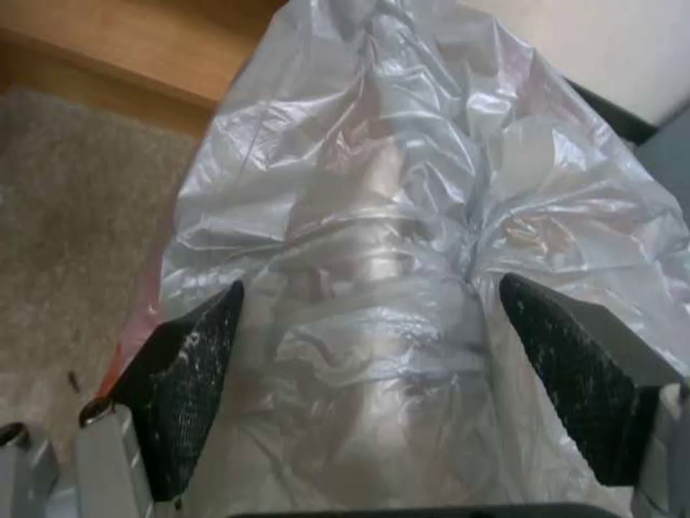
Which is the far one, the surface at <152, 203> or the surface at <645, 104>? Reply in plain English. The surface at <645, 104> is more distant.
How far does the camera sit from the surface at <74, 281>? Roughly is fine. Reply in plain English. 0.33 metres from the camera.
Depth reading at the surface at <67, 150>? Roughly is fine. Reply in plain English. It's roughly 0.36 metres from the lens.
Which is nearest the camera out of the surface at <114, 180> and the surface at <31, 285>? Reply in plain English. The surface at <31, 285> is in front.
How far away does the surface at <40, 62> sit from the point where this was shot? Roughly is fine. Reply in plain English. Estimated at 0.34 metres.
